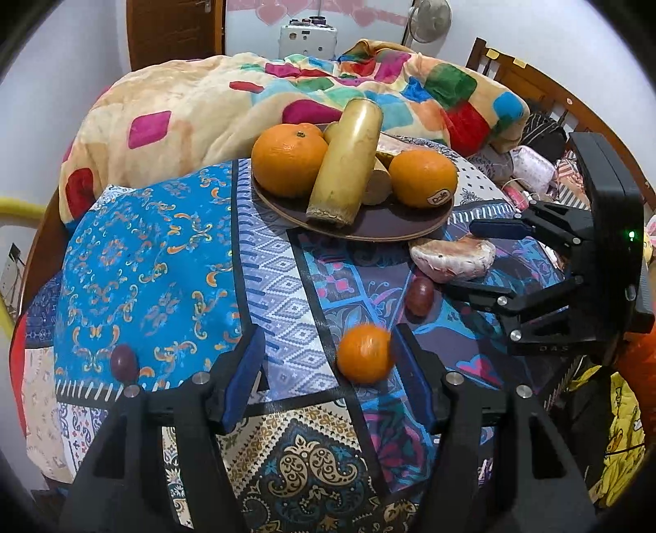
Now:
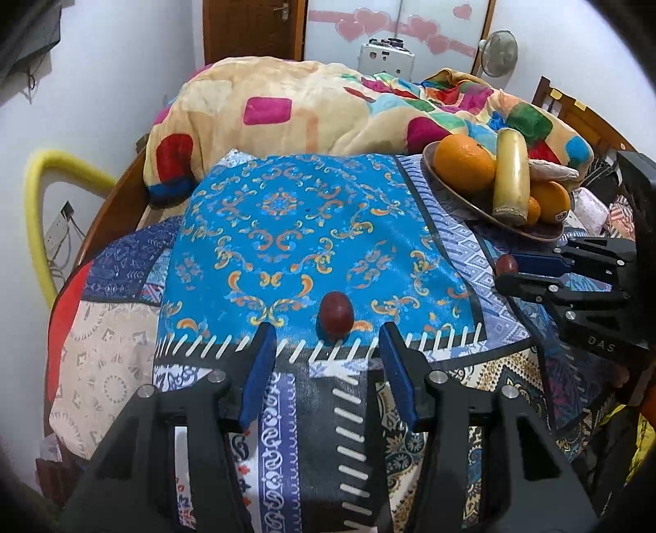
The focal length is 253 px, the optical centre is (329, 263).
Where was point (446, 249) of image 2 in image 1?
[245, 276]
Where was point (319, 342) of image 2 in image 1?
[121, 385]
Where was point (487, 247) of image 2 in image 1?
[306, 261]
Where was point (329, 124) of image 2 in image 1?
[202, 131]
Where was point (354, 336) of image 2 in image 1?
[141, 381]
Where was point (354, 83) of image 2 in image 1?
[251, 73]
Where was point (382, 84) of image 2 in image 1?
[290, 66]
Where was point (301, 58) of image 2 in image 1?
[220, 50]
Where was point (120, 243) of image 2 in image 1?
[45, 289]
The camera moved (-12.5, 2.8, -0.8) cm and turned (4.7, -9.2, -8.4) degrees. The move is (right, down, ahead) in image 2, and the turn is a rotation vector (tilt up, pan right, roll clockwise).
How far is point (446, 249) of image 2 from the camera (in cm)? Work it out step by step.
Match in image 1: (245, 276)
Lens distortion: too large to triangulate
Depth by eye ≈ 18.3 cm
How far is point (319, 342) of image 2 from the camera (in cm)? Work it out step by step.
Match in image 1: (121, 385)
Lens distortion: too large to triangulate
Depth by eye ≈ 13.1 cm
